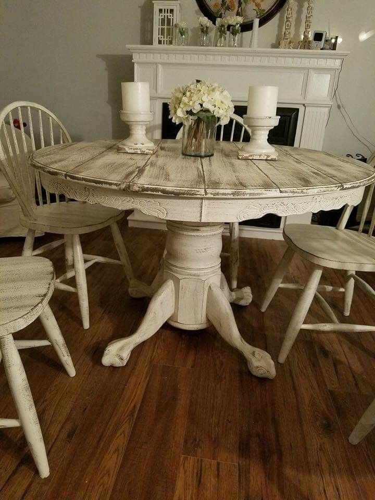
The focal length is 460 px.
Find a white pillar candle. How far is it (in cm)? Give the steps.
Location: (262, 101)
Endpoints: (254, 117), (269, 86)
Size in pixels = sqrt((269 - 254)**2 + (117 - 86)**2) = 34 px
True size ~ 12.6 cm
Distance = focal length * true size / size in pixels = 460 * 12.6 / 34 = 170.5 cm
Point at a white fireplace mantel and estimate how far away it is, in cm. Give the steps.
Location: (240, 73)
Endpoints: (134, 67), (333, 95)
Size in pixels = sqrt((333 - 134)**2 + (95 - 67)**2) = 201 px
True size ~ 129.7 cm
Distance = focal length * true size / size in pixels = 460 * 129.7 / 201 = 296.8 cm
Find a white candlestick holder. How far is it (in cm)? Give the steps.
Location: (259, 139)
Endpoints: (255, 159), (263, 117)
Size in pixels = sqrt((263 - 255)**2 + (159 - 117)**2) = 43 px
True size ~ 16.1 cm
Distance = focal length * true size / size in pixels = 460 * 16.1 / 43 = 172.2 cm
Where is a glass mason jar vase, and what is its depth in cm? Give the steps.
Location: (199, 137)
Endpoints: (190, 155), (211, 114)
Size in pixels = sqrt((211 - 190)**2 + (155 - 114)**2) = 46 px
True size ~ 17.7 cm
Distance = focal length * true size / size in pixels = 460 * 17.7 / 46 = 177.0 cm
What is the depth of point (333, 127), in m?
3.405
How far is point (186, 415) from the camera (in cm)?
161.9
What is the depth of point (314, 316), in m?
2.213
